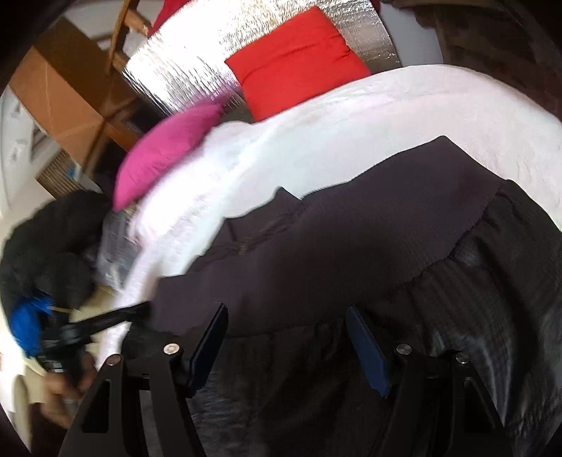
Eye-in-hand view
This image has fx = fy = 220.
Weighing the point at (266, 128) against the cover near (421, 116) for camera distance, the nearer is the cover near (421, 116).
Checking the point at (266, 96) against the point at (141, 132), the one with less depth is the point at (266, 96).
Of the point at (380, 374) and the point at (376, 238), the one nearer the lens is the point at (380, 374).
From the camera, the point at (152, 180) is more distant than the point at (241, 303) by 36.6 centimetres.
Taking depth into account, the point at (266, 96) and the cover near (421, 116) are 48.0 centimetres apart.
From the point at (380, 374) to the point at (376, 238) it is 8.2 centimetres.
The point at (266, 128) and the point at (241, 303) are 44.9 centimetres apart.
